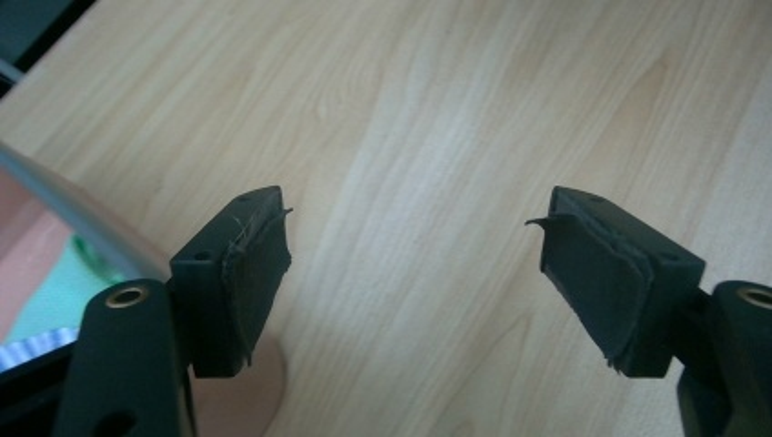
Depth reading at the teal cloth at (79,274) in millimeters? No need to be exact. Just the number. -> 196
